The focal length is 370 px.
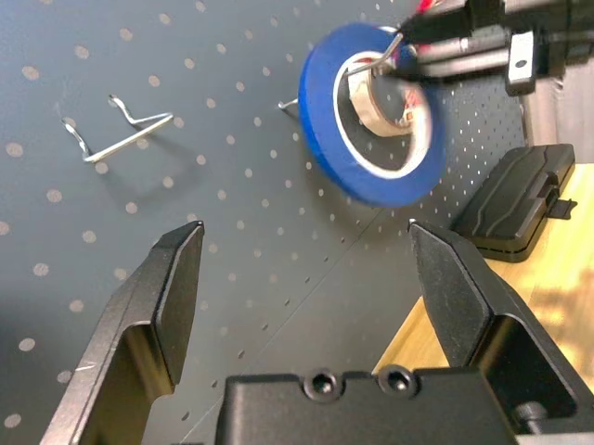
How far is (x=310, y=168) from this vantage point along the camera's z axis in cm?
28.4

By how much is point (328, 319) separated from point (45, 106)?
0.240 metres

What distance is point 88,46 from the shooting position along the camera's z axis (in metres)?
0.178

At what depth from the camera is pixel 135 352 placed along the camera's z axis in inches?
3.20

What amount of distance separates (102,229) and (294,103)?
0.157 m

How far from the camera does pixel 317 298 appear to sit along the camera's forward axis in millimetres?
297

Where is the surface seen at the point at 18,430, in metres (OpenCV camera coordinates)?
(-0.127, 0.094, 0.167)

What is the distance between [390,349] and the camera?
36.6 cm

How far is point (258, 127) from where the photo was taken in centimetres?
24.9

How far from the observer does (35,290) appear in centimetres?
16.9

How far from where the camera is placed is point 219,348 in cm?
23.7

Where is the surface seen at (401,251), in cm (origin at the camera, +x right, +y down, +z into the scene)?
(10.7, 2.8, 37.7)

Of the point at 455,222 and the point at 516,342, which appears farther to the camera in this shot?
the point at 455,222

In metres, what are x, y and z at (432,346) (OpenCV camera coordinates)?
(0.135, 0.121, 0.363)

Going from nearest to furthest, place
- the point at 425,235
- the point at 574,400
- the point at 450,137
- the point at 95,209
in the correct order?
the point at 574,400
the point at 425,235
the point at 95,209
the point at 450,137

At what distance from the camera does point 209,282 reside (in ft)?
0.753

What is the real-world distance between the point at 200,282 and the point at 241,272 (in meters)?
0.030

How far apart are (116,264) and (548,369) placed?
0.618 feet

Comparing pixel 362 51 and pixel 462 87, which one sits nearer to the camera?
pixel 362 51

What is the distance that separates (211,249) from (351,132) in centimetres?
16.0

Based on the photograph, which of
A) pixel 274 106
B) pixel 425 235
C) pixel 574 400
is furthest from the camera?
pixel 274 106

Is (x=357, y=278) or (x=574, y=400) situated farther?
(x=357, y=278)

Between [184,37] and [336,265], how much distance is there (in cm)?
20.0
